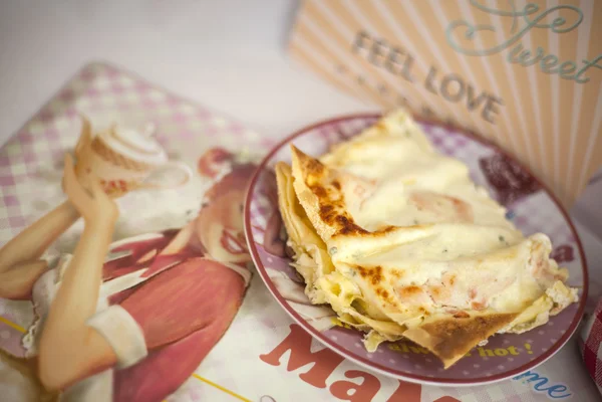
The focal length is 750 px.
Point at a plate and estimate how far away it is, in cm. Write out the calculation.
Location: (404, 353)
Edges: (245, 214), (585, 298)
Size in the image = sqrt((585 - 245)^2 + (298 - 214)^2) = 350 px
Actual size: about 19.5 cm
Distance = focal length * actual size / size in the image = 750 * 19.5 / 350 = 41.8 cm
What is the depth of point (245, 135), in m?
0.506
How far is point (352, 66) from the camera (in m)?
0.539
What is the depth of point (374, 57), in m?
0.522
